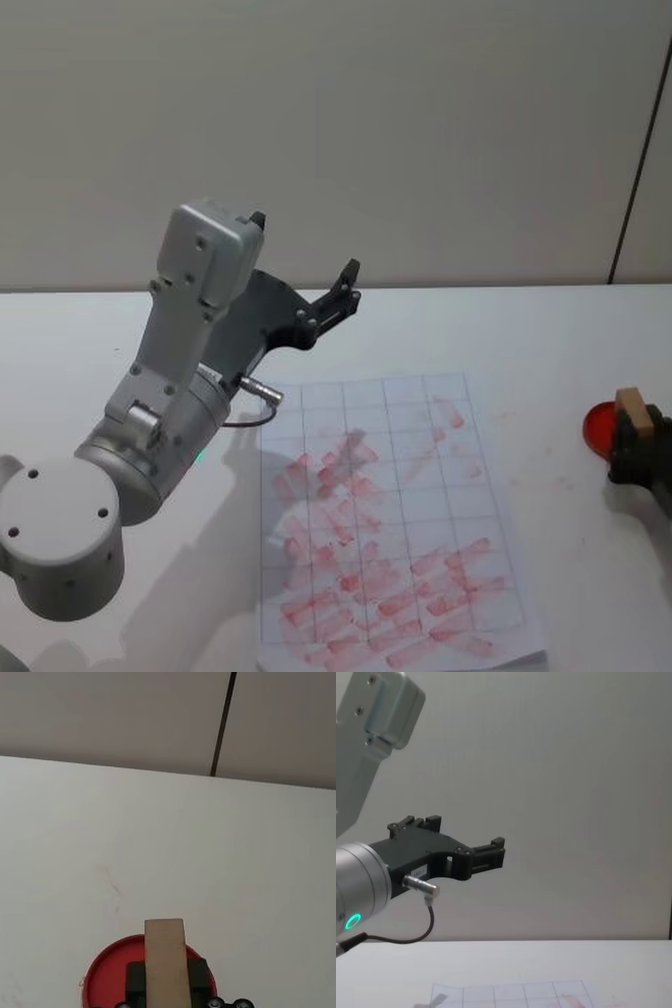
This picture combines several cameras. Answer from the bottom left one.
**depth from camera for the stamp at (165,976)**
156 millimeters.

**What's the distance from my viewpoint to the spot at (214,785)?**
330 millimeters.

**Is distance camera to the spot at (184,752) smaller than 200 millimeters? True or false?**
False.

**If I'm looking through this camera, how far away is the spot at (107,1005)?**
192 millimeters.

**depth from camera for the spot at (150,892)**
250 millimeters.

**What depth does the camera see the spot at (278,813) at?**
313 millimeters.

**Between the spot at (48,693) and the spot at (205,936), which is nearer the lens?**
The spot at (205,936).

